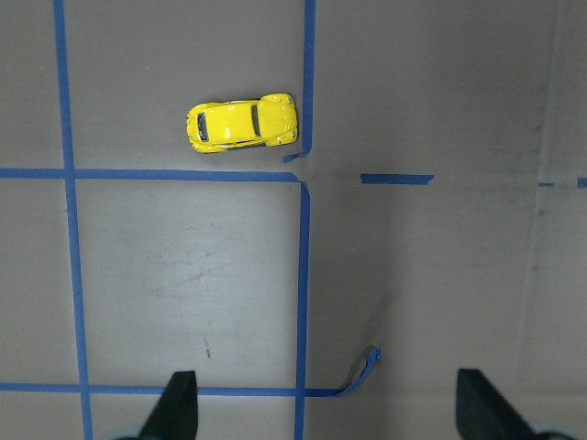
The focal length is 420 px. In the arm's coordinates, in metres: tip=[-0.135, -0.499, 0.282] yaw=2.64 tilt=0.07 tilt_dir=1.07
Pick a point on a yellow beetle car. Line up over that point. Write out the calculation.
Yellow beetle car: at (266, 121)
Spot straight below the gripper: (307, 230)
Gap right in the picture ≈ -0.040 m
Gap up in the picture ≈ 0.109 m
Picture right, in the arm's axes = (cos(yaw), sin(yaw)) = (cos(2.64), sin(2.64)) = (-0.877, 0.481)
Picture up, in the arm's axes = (-sin(yaw), cos(yaw)) = (-0.481, -0.877)
Move = gap right * picture right + gap up * picture up = -0.040 * (-0.877, 0.481) + 0.109 * (-0.481, -0.877) = (-0.017, -0.115) m
New position = tip + move = (-0.135, -0.499) + (-0.017, -0.115) = (-0.152, -0.614) m
Distance to move = sqrt((-0.017)^2 + (-0.115)^2) = 0.116 m
Already lined up (within 0.02 m)? 0.116 >= 0.02, so no
